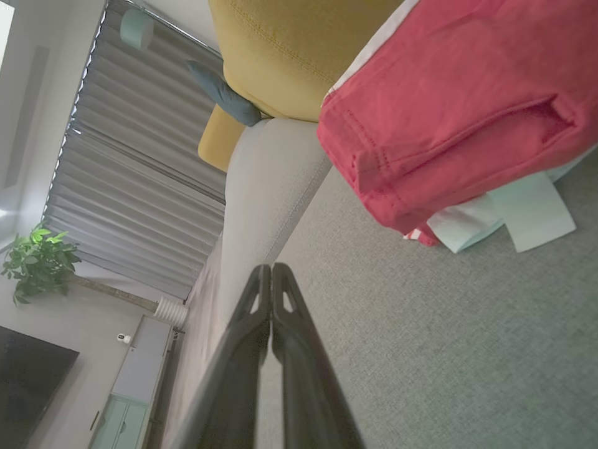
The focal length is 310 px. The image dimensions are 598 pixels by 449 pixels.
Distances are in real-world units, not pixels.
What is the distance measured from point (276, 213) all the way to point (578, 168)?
0.558 meters

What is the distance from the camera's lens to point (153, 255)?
12.971 feet

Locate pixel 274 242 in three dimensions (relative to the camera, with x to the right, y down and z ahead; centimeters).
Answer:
(-5.4, 4.0, 66.1)

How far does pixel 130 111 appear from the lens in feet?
11.094

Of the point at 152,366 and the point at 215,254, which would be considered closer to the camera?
the point at 152,366

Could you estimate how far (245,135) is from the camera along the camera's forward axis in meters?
2.328

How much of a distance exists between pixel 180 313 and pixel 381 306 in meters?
3.651

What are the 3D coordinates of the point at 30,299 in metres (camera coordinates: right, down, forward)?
(-2.783, 0.763, 2.835)

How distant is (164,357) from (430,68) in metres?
3.177

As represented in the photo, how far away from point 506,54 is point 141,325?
3.409 metres

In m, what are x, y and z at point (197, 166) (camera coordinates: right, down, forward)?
(-1.236, -0.710, 3.705)

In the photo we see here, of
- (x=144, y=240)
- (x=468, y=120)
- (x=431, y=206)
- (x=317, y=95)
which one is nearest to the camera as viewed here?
(x=468, y=120)

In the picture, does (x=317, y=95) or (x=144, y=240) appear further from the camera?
(x=144, y=240)

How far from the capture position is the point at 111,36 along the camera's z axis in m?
3.128

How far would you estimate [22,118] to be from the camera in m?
2.904

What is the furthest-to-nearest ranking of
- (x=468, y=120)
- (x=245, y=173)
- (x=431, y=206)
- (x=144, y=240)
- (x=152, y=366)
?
(x=144, y=240) > (x=152, y=366) > (x=245, y=173) > (x=431, y=206) > (x=468, y=120)

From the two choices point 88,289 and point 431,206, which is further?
point 88,289

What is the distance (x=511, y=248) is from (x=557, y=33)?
0.094 m

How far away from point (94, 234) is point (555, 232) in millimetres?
4500

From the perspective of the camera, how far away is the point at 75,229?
11.952ft

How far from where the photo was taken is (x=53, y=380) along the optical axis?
7.206ft

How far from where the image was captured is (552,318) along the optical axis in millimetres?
135

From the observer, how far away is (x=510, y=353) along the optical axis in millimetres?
142
